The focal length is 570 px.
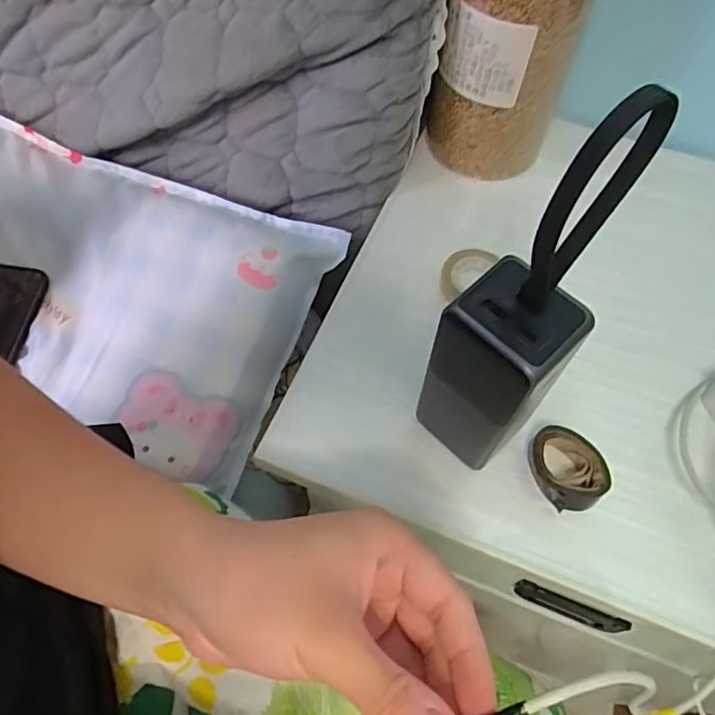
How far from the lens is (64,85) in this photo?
0.500 m

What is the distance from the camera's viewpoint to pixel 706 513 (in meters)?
0.347

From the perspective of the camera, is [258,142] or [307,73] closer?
[307,73]

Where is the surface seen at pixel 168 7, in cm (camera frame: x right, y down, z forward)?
(-13.7, -25.4, 41.6)

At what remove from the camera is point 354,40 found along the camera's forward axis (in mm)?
373

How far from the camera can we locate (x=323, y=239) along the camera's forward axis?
0.470 metres

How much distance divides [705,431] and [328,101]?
0.344m

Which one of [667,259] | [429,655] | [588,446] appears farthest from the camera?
[667,259]

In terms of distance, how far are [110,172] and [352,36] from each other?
259 mm

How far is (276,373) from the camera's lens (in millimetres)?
457

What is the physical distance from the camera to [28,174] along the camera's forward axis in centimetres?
50.5

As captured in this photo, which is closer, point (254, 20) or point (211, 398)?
point (254, 20)

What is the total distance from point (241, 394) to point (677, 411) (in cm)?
30.7

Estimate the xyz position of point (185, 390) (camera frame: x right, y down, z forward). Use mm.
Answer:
(-129, 24, 430)

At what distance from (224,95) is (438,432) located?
0.291 metres

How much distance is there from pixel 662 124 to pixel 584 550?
9.16 inches

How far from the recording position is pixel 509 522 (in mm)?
338

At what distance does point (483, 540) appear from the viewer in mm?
334

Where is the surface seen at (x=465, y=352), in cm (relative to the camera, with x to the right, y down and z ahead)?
(5.1, -0.2, 26.8)

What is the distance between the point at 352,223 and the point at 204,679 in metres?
0.342

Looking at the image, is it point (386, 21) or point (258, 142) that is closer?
point (386, 21)

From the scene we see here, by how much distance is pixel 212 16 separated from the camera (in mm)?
396

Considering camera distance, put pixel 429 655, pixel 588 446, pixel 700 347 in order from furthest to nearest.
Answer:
pixel 700 347 → pixel 588 446 → pixel 429 655
